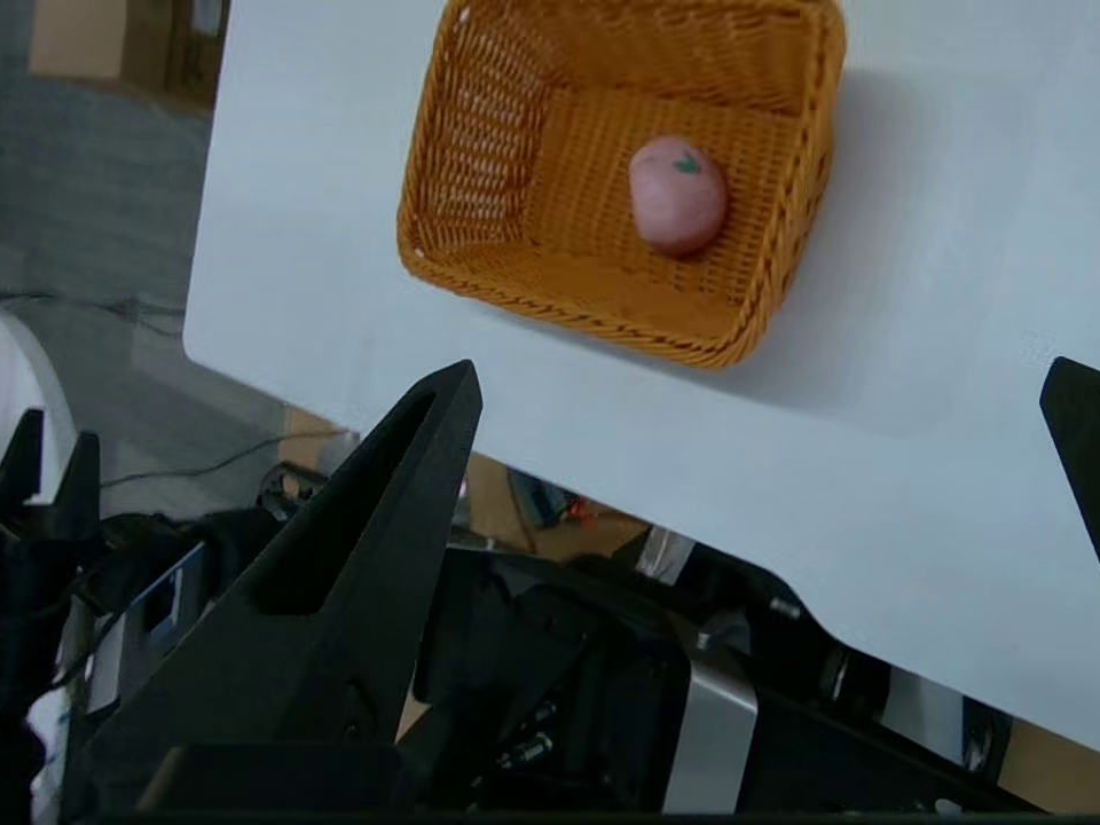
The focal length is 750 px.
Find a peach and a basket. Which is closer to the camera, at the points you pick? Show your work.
Peach: pixel (675, 196), depth: about 39.9 cm
Basket: pixel (507, 149), depth: about 46.8 cm
Compare the depths: 39.9 < 46.8
Closer to the camera: peach
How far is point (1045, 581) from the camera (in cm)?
37.4
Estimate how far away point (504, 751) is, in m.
0.508
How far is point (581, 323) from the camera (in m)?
0.389
